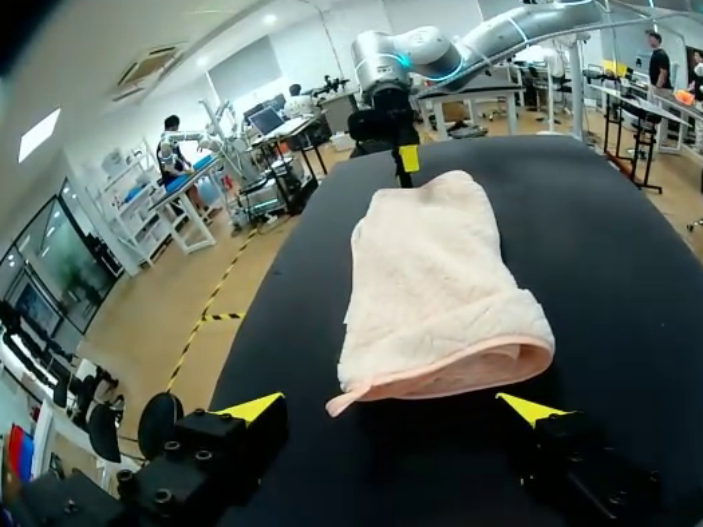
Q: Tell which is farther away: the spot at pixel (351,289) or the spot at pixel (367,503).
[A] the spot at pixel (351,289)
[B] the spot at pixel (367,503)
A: A
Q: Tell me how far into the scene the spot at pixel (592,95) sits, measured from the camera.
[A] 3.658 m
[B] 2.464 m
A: B
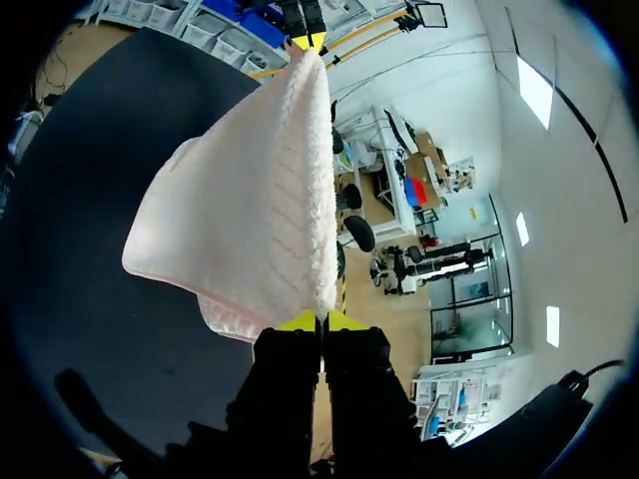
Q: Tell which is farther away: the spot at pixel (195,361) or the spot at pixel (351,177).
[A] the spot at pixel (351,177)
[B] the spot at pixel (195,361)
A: A
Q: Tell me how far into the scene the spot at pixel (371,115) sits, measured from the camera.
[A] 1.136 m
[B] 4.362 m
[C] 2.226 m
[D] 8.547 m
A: C
